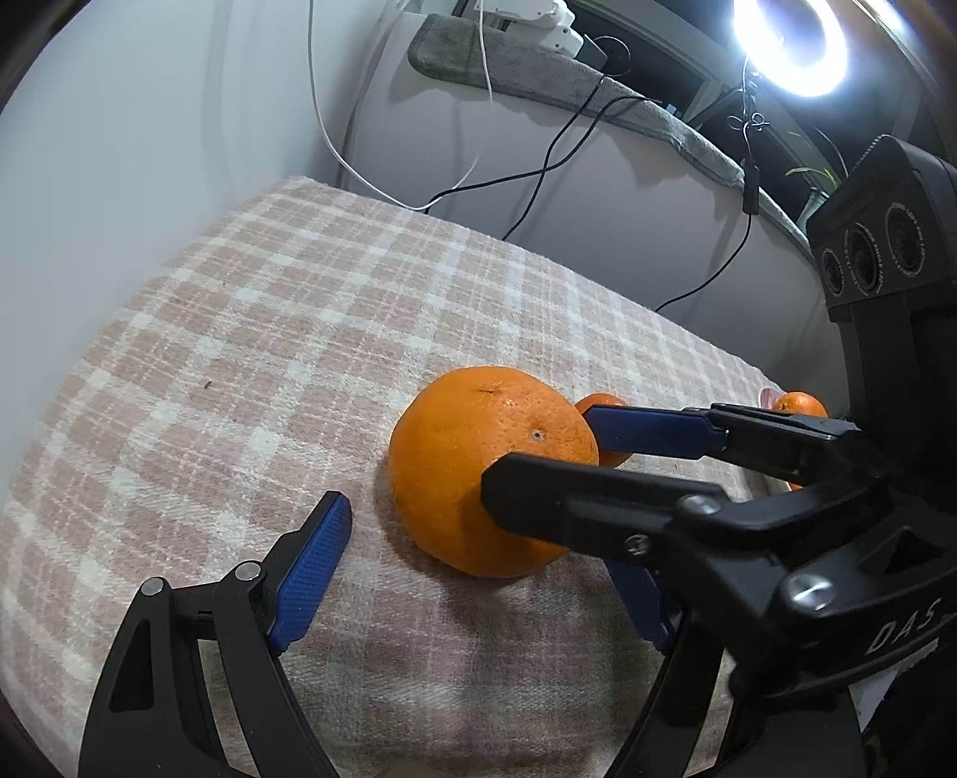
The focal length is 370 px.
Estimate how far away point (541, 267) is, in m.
0.283
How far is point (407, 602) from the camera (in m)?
0.108
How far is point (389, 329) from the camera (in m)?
0.186
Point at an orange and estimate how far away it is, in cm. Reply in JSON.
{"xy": [470, 417], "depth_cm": 10.2}
